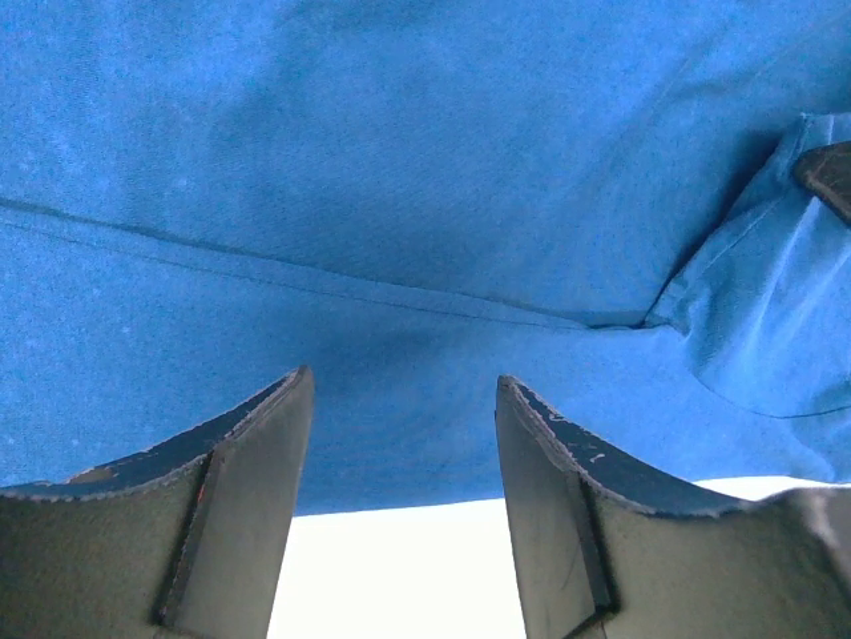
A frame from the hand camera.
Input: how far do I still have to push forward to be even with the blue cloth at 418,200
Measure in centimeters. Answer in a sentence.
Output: Moving straight along its axis, the tool tip reaches the level of the blue cloth at 418,200 after 8.8 centimeters.
